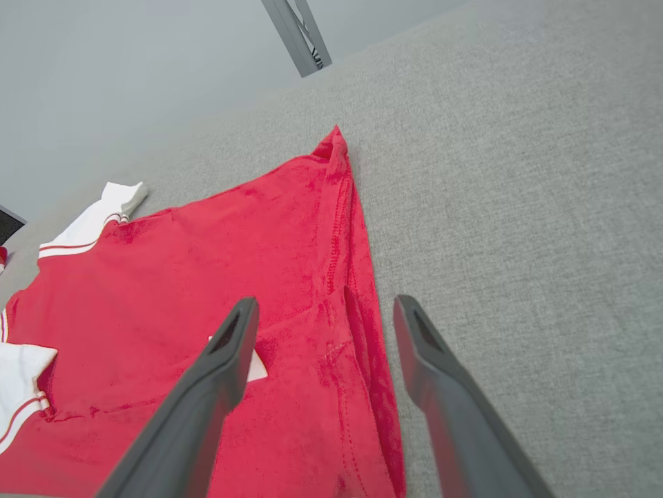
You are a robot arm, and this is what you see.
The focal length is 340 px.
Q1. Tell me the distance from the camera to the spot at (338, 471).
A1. 148 mm

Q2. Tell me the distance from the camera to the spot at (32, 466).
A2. 229 mm

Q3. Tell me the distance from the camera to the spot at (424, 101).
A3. 270 mm

